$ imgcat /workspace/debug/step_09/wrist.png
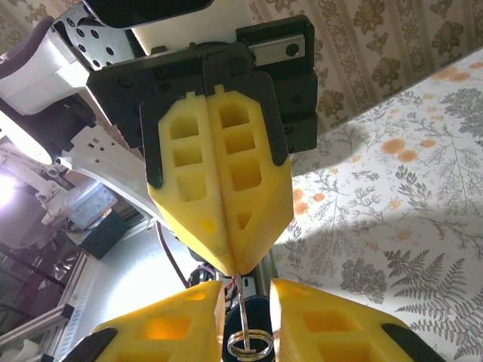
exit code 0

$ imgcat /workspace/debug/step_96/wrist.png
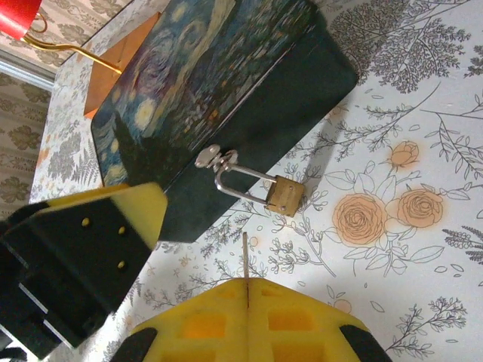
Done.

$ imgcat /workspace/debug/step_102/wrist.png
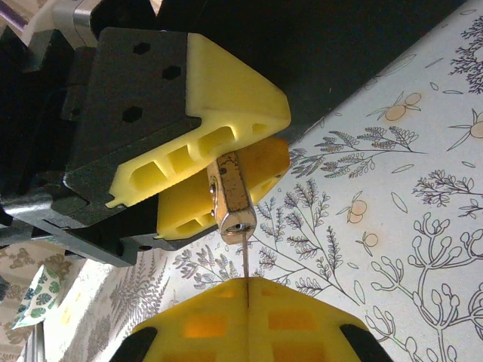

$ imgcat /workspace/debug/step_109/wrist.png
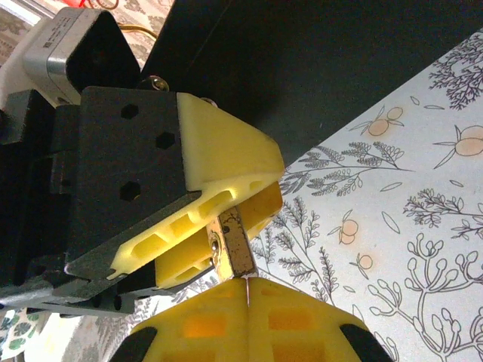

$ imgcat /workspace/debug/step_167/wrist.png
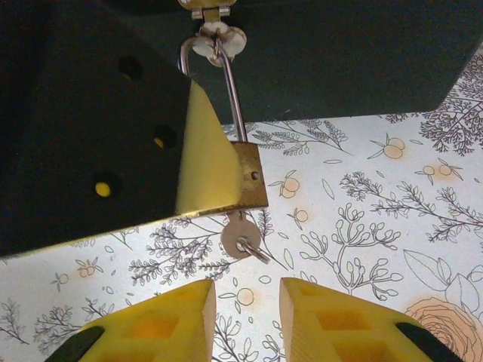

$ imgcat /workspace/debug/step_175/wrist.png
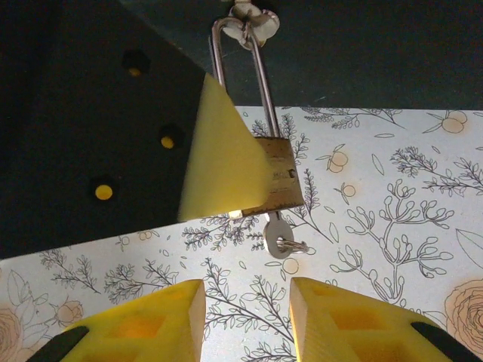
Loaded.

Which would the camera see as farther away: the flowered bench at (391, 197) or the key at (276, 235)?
The more distant is the flowered bench.
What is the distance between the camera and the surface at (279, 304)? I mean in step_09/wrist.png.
0.073 meters, roughly.
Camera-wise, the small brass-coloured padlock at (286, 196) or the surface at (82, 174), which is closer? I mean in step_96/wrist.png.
The small brass-coloured padlock at (286, 196) sits closer.
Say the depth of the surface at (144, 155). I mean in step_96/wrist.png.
Somewhere near 0.261 meters.
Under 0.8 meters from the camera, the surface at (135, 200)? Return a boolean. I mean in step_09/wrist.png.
True
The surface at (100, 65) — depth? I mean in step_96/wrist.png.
I'd estimate 0.549 meters.
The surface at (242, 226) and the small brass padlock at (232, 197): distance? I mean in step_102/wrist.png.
Looks like 0.011 meters.
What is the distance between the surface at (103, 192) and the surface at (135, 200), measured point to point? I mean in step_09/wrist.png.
0.431 meters
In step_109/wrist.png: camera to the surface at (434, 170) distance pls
The camera is 0.137 meters from the surface at (434, 170).
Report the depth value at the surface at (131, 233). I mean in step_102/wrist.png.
About 0.117 meters from the camera.
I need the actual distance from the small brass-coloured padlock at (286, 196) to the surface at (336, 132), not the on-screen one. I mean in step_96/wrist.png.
It comes to 0.068 meters.
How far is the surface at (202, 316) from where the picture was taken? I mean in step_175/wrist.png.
About 0.091 meters.
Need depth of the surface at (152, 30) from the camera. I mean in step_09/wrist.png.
Approximately 0.126 meters.
